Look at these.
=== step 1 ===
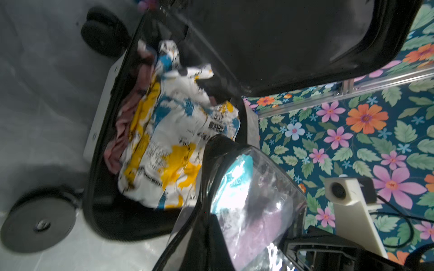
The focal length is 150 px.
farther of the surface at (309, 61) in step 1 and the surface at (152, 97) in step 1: the surface at (309, 61) in step 1
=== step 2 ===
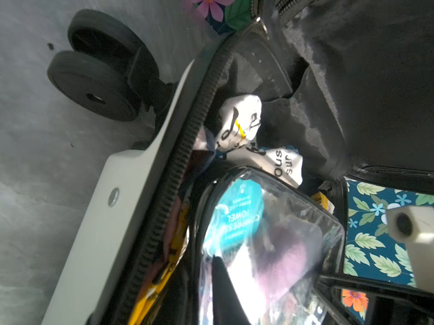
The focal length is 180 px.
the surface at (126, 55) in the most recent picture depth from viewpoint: 113 mm
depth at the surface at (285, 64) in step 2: 136 mm
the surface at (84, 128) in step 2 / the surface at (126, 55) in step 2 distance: 68 mm
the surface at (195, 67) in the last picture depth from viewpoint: 80 mm
